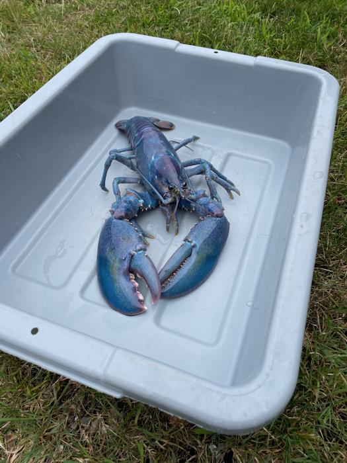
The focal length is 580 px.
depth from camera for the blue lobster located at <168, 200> 96 centimetres.
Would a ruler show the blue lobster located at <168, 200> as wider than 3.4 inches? Yep.
